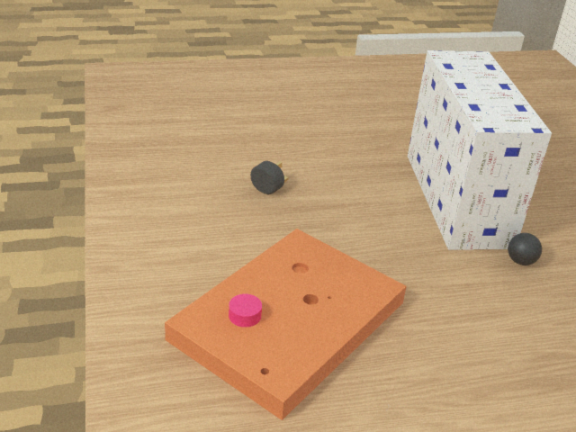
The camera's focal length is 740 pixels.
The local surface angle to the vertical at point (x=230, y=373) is 1°.
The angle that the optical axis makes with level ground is 36°.
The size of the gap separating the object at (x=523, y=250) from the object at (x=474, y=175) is 0.4 cm.
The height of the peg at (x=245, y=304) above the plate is 1.5 cm.
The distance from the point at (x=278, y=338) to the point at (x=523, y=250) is 33.2 cm.
